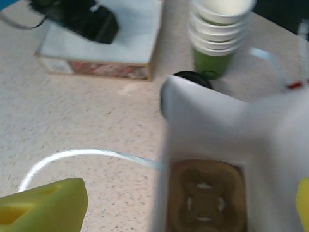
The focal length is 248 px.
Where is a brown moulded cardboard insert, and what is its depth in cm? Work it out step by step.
Pixel: (202, 200)
Edge pixels: (168, 203), (245, 203)
Size in pixels = 245 - 168 = 77 px
Real size ≈ 10.7 cm
Depth = focal length × real size / size in pixels = 248 × 10.7 / 77 = 34.5 cm
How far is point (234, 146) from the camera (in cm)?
28.2
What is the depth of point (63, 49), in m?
0.478
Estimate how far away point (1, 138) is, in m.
0.418
